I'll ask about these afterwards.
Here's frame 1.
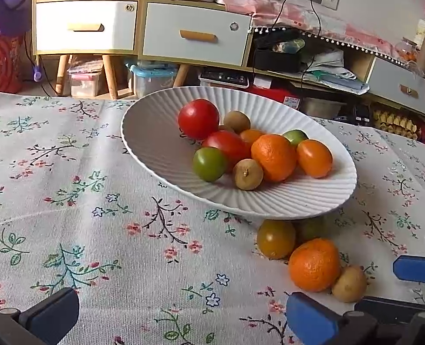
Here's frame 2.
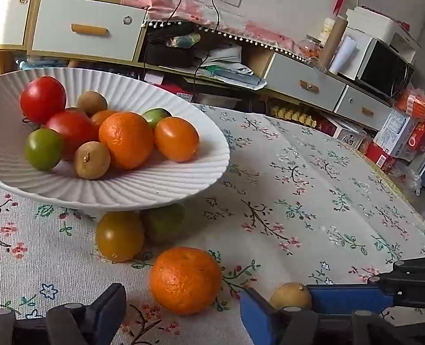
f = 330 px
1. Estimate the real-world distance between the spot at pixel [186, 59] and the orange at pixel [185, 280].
They're about 1106 millimeters apart.
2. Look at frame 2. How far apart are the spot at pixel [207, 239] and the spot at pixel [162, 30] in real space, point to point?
My estimate is 1012 millimeters.
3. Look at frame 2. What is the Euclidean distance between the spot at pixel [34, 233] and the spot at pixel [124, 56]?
roughly 1020 millimeters
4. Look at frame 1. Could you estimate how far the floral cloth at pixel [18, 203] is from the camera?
About 216 millimeters.
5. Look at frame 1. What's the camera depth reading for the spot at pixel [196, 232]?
It's about 231 millimeters away.
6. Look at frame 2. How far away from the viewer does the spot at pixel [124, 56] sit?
Close to 1060 millimeters.
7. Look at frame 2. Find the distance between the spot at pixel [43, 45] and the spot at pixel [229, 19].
My estimate is 684 millimeters.
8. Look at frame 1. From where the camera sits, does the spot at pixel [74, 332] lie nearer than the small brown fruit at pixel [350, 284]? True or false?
true
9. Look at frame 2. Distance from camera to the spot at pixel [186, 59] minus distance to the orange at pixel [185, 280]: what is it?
Roughly 1000 millimeters.
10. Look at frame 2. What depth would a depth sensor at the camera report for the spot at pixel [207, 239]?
Close to 212 millimeters.
